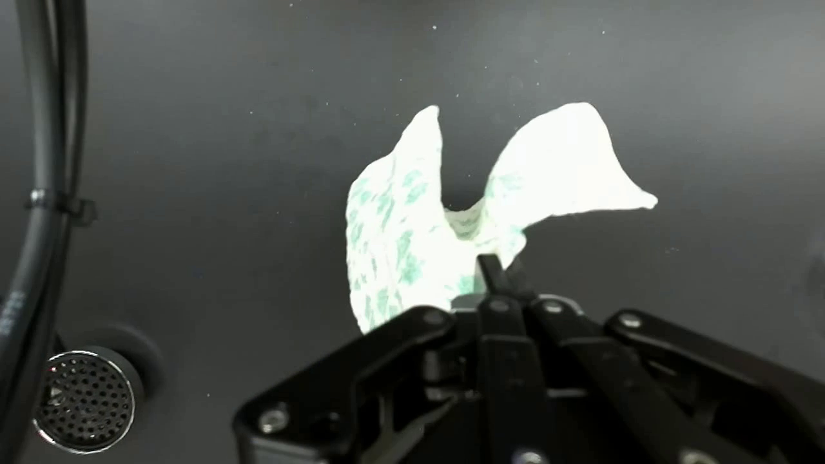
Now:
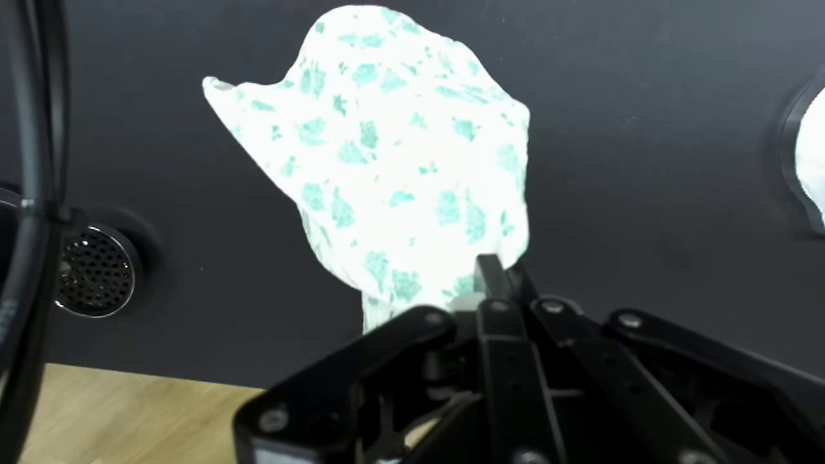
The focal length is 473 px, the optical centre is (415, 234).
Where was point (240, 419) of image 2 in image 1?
on the gripper
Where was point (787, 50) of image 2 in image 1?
out of view
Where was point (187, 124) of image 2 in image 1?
[204, 241]
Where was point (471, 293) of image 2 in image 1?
moved
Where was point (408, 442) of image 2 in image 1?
moved
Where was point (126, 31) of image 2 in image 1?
[148, 147]
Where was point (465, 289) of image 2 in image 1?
moved
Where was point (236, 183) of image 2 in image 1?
[252, 303]
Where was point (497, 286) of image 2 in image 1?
on the gripper
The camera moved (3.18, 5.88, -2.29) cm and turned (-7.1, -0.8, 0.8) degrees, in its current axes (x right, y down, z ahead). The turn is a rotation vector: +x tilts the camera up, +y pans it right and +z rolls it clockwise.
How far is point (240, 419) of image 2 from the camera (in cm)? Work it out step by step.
Match in image 1: it moves with the camera, so can't triangulate
Estimated depth ≈ 8.4 cm
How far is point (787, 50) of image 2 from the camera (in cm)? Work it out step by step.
Match in image 1: out of view, so can't triangulate
Estimated depth ≈ 43.6 cm
